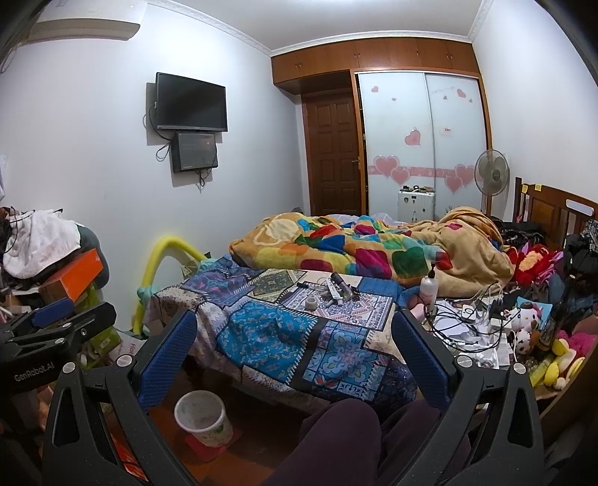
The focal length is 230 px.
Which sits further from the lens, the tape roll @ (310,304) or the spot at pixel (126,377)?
the tape roll @ (310,304)
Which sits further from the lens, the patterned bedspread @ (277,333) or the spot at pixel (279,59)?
the spot at pixel (279,59)
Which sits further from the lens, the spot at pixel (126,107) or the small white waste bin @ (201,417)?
the spot at pixel (126,107)
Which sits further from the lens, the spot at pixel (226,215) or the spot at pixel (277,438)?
the spot at pixel (226,215)
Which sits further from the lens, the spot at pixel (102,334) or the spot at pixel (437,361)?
the spot at pixel (102,334)
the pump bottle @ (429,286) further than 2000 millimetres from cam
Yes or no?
no
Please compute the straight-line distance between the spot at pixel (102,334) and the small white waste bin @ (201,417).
512 millimetres
